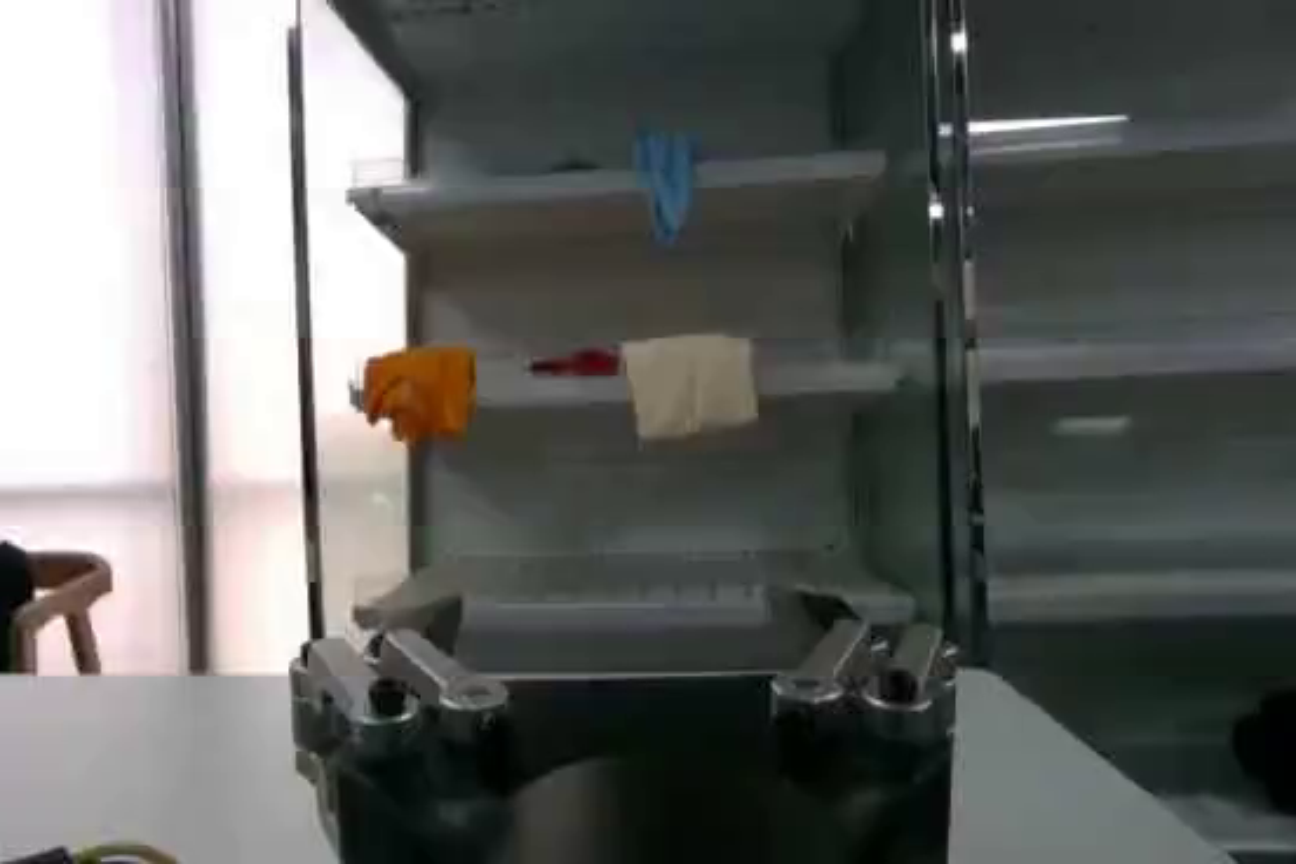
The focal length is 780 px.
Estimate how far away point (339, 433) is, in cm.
129.7
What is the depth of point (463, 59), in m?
1.578
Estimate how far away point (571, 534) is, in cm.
162.4
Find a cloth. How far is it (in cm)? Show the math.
Pixel: (691, 374)
Edges: (632, 392), (753, 377)
Span in the image = sqrt((753 - 632)**2 + (392 - 377)**2) = 122 px
Real span ~ 19.0 cm
Depth = focal length * real span / span in the image = 780 * 19.0 / 122 = 121.5 cm
